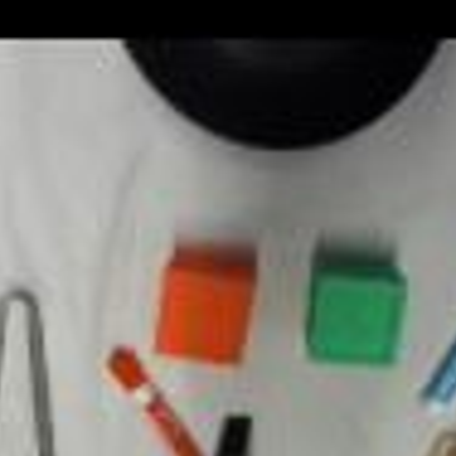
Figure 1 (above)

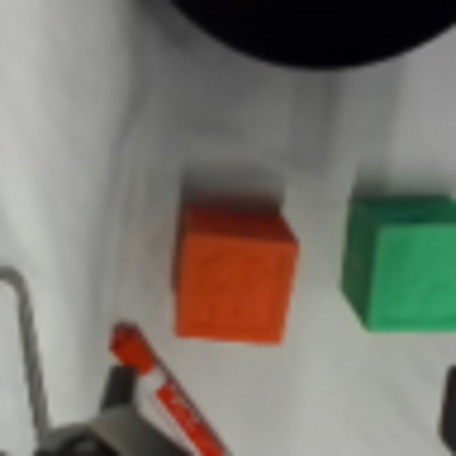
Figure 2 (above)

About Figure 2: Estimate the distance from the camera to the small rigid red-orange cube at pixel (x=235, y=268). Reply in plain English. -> 28.1 cm.
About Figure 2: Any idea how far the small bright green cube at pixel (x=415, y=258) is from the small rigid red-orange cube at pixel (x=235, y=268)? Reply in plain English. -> It comes to 8.8 cm.
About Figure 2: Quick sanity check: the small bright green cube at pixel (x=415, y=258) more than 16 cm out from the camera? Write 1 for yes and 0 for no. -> 1
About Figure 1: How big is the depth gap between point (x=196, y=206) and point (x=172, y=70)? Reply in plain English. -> About 5.3 cm further away.
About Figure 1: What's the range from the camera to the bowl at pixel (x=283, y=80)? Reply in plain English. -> 37.4 cm, roughly.
